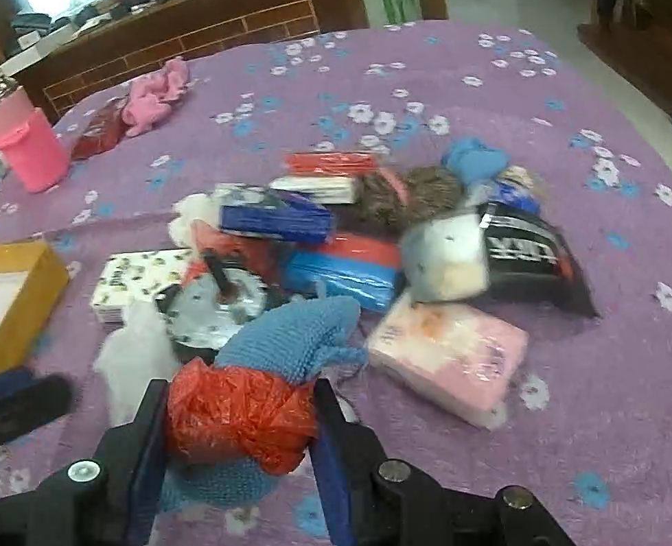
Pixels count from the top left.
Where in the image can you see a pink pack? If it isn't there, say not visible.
(452, 354)

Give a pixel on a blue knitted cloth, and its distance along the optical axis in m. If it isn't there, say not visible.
(294, 333), 0.126 m

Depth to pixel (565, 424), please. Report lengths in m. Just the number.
0.184

